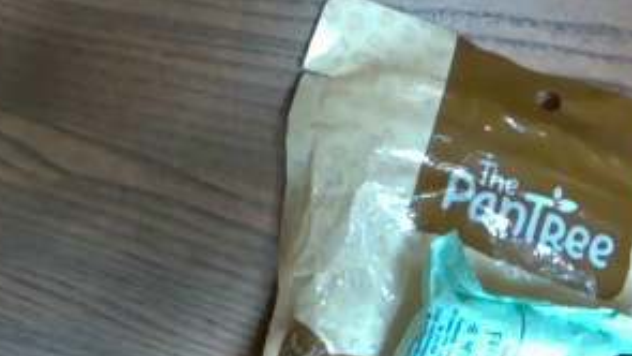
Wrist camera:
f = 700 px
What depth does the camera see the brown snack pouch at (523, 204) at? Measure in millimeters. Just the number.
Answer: 215
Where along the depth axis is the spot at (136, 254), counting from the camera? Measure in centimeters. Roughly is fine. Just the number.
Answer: 24
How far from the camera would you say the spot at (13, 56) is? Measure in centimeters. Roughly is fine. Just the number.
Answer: 22
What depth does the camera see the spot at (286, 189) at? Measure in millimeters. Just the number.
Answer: 228
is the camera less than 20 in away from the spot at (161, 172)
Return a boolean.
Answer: true
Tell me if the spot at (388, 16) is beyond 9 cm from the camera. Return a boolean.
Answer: true
